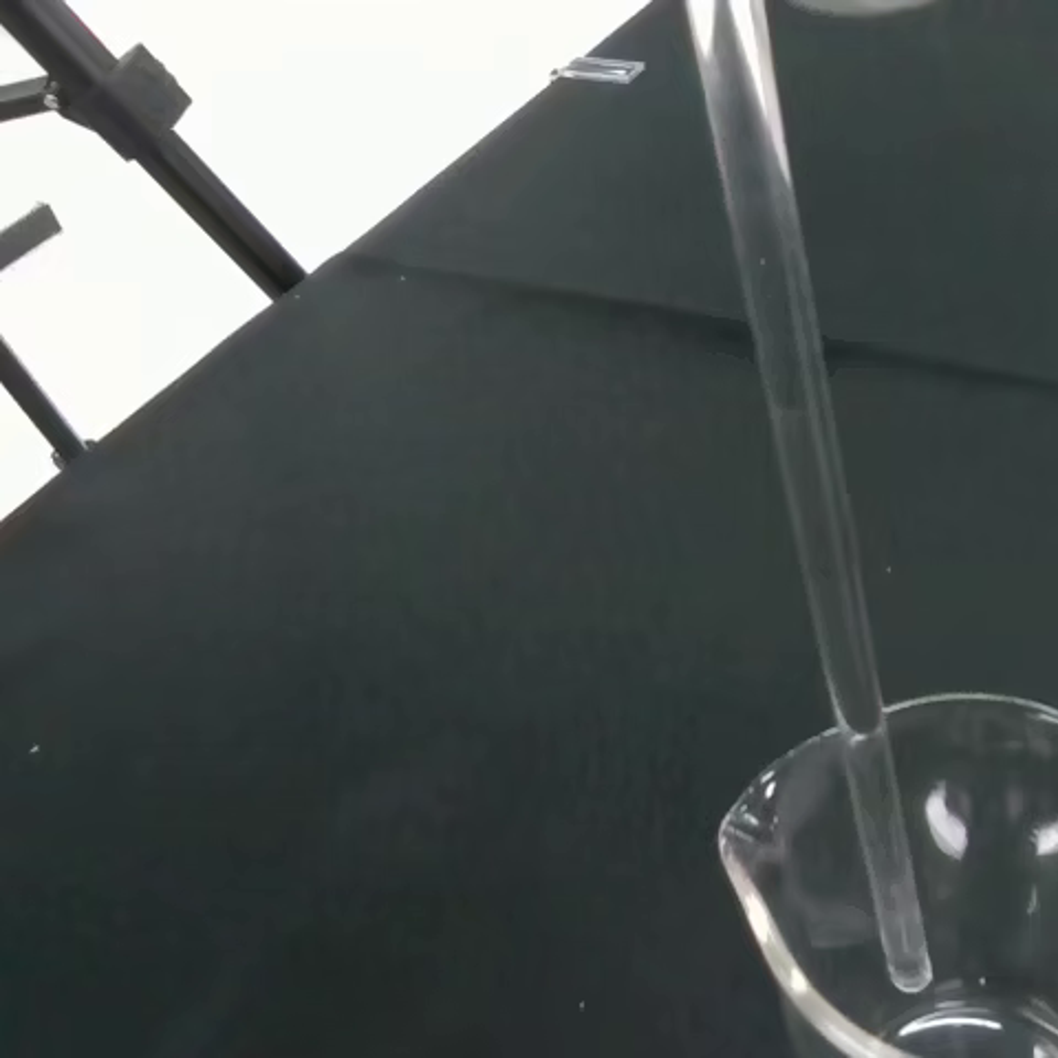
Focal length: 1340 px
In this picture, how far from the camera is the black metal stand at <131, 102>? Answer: About 532 mm
